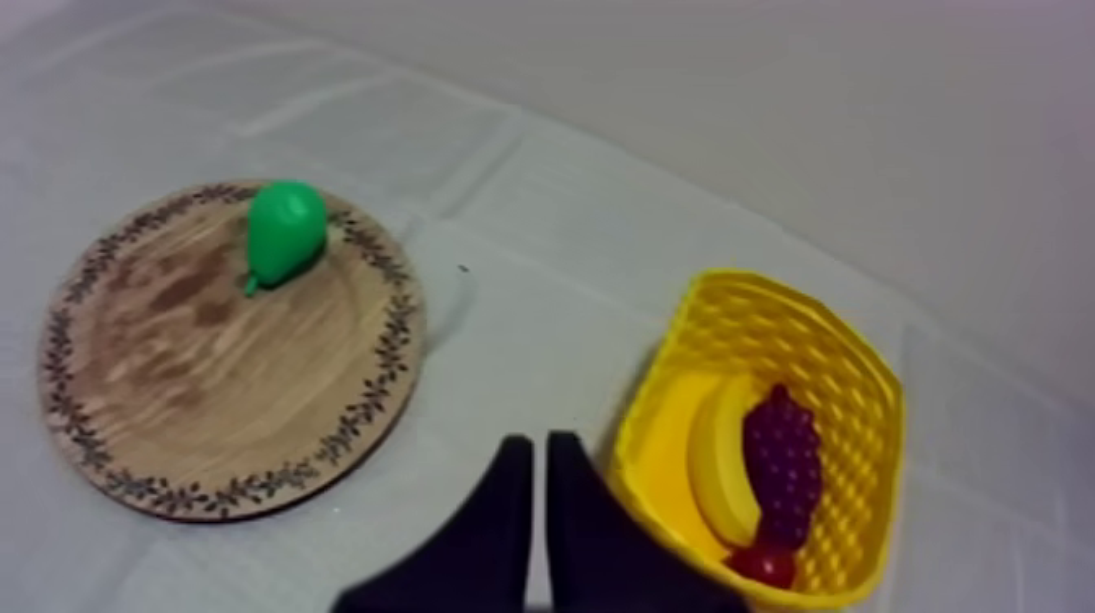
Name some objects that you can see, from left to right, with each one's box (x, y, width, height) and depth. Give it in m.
- round wooden plate: [39, 181, 385, 341]; 0.374 m
- green toy pear: [244, 181, 84, 116]; 0.424 m
- yellow basket: [609, 271, 295, 339]; 0.456 m
- yellow toy banana: [688, 373, 73, 173]; 0.403 m
- red toy fruit: [723, 545, 72, 44]; 0.367 m

